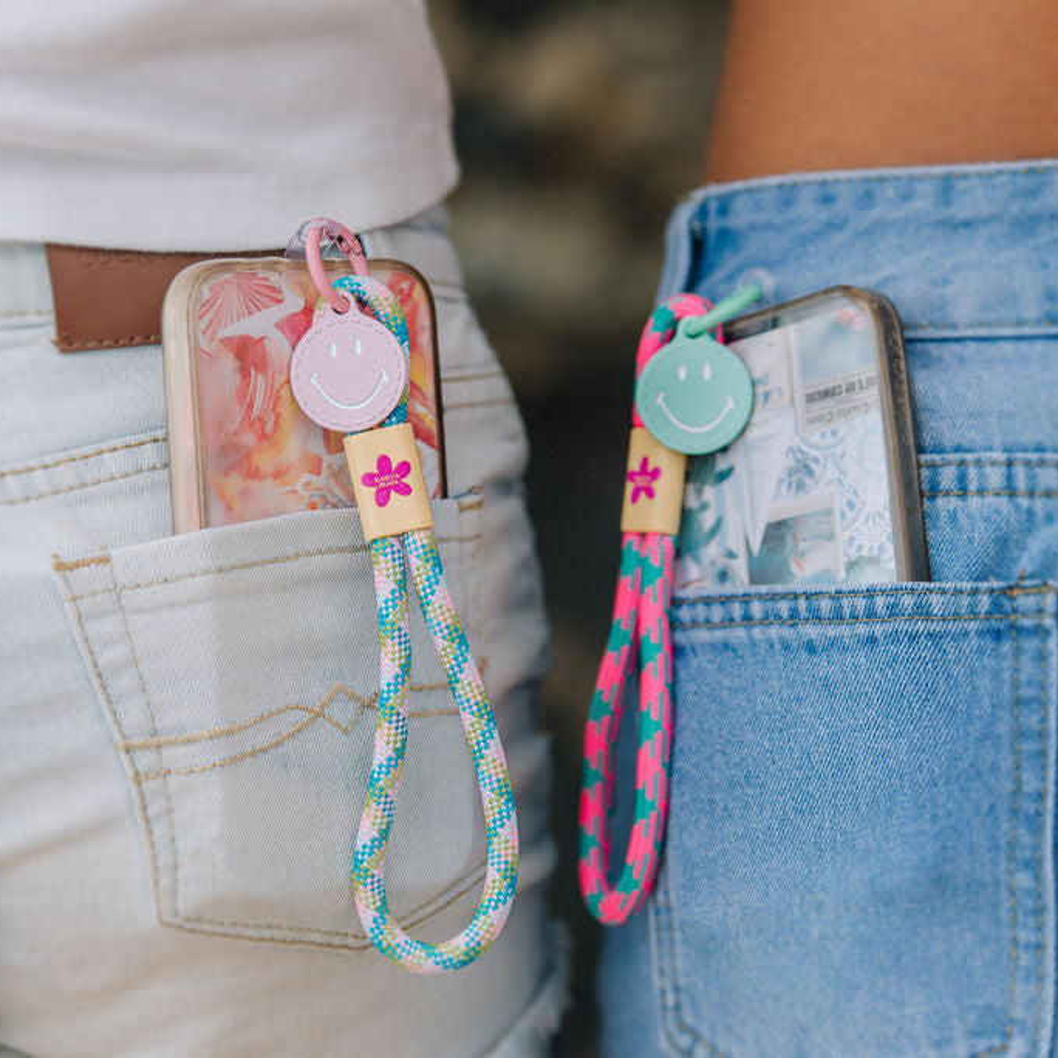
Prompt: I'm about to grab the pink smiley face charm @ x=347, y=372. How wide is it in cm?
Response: 3.2cm

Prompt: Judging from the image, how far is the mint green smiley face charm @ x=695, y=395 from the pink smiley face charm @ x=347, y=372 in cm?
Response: 11.2cm

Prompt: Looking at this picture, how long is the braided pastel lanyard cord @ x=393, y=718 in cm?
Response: 19.4cm

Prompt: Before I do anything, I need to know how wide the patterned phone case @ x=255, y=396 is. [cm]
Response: 9.0cm

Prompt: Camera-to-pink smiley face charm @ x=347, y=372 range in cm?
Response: 45.1cm

